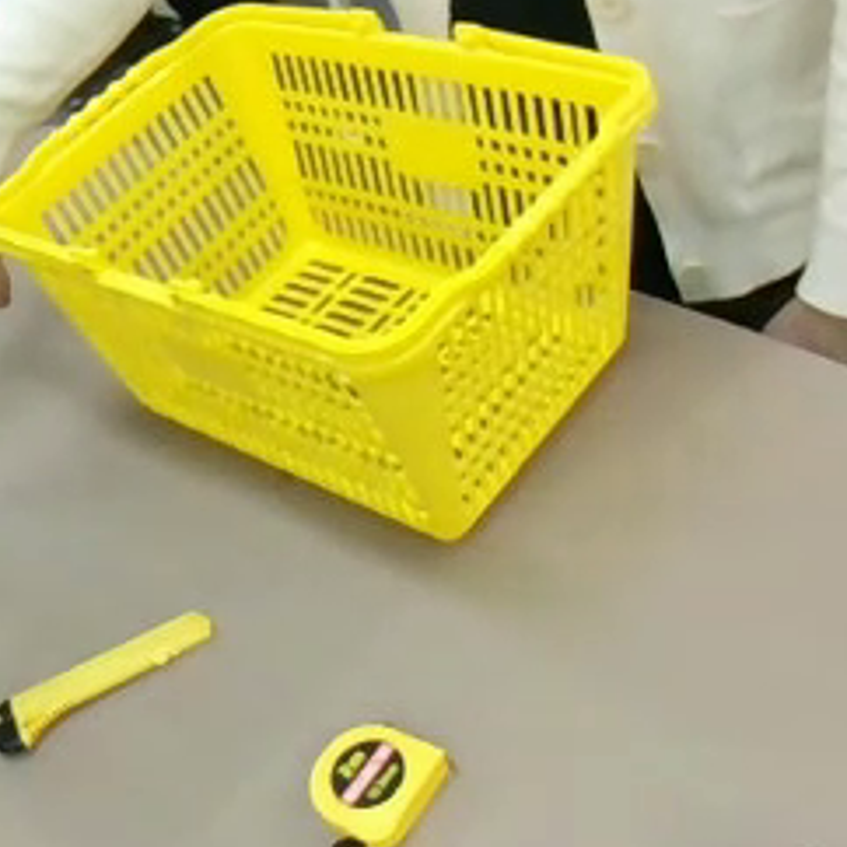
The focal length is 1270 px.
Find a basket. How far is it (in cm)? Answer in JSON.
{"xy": [351, 250], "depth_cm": 90.2}
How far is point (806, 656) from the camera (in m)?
0.608
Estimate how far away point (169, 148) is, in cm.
82.9
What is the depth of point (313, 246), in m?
0.914
